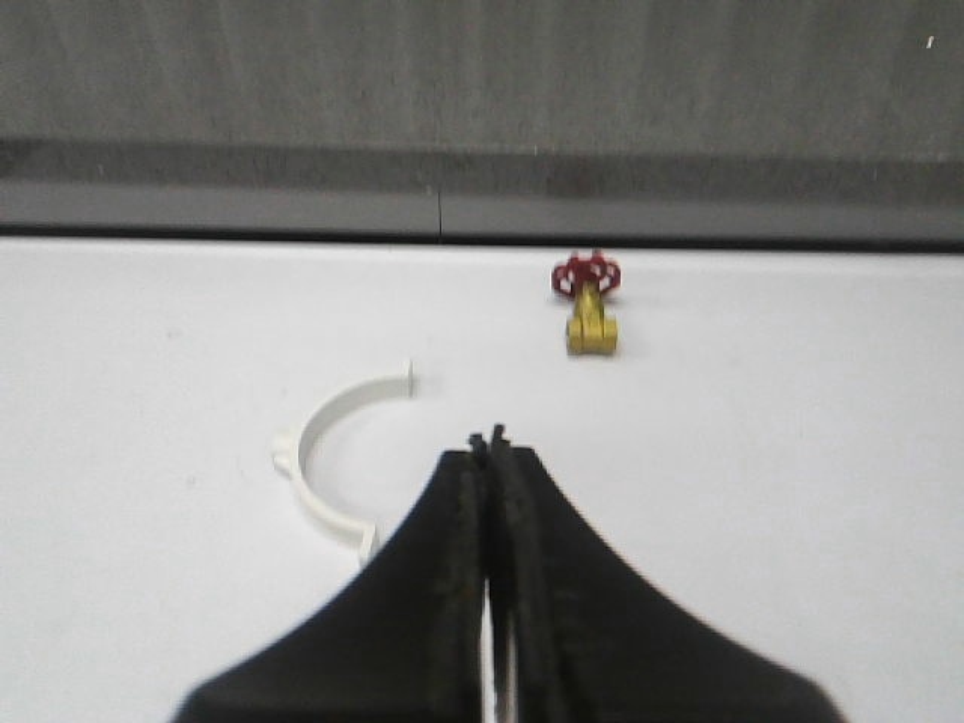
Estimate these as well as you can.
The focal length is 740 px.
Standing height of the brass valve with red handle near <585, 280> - 0.040 m
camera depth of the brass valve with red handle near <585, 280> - 0.542 m
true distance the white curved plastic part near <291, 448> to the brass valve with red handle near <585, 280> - 0.239 m
